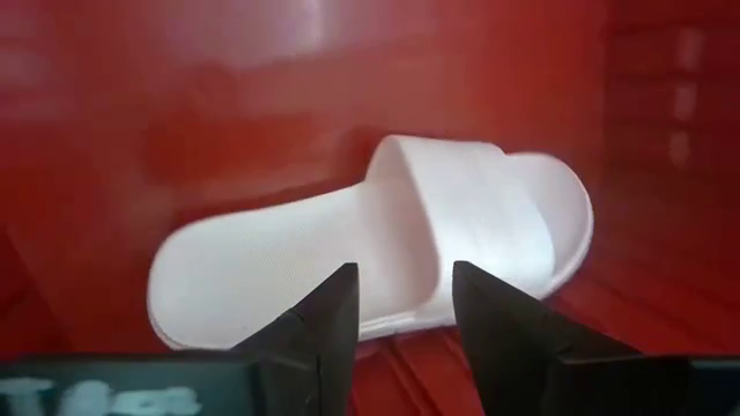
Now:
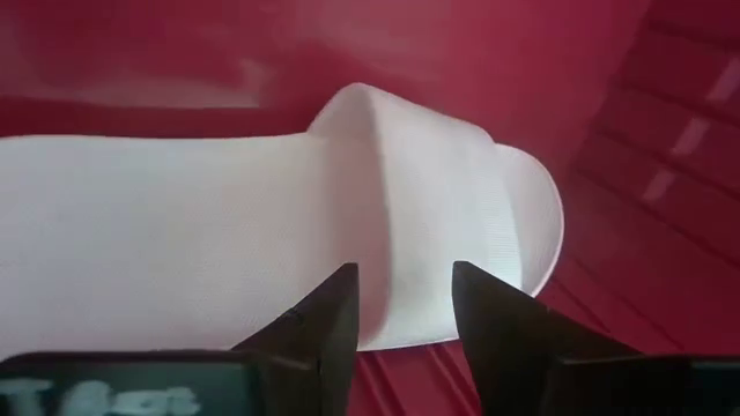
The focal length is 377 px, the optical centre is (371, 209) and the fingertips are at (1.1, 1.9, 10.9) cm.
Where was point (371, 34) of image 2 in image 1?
[395, 102]
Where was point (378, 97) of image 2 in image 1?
[405, 142]
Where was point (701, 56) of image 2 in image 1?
[659, 38]
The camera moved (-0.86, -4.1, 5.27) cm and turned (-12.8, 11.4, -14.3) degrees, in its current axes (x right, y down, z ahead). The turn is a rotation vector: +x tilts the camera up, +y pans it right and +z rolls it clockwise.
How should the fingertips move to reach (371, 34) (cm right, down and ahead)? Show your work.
Match in image 1: (395, 102)
Lens distortion: small
Corrected for the turn = (395, 102) rotated by (12.8, -11.4, 14.3) degrees = (358, 5)
Disparity in y = 5 - 34 = -29 px
Pixels from centre = 5 - 209 = -204 px
Depth = (focal length * move down - pixels from centre * move ahead) / disparity = (377 * (-4.1) - (-204) * 5.27) / (-29) = (-1545.7 - (-1075.08)) / (-29) = -470.62 / (-29) = 16.2 cm
Right of the camera = (x - centre x) * depth / focal length = (371 - 371) * 16.2 / 377 = 0.0 cm
Down from the camera = (y - centre y) * depth / focal length = (34 - 209) * 16.2 / 377 = -7.5 cm
Offset = (right, down, depth) - fingertips = (0.0, -7.5, 16.2) - (1.1, 1.9, 10.9) = (-1.1, -9.4, 5.3) cm
Between the fingers? no
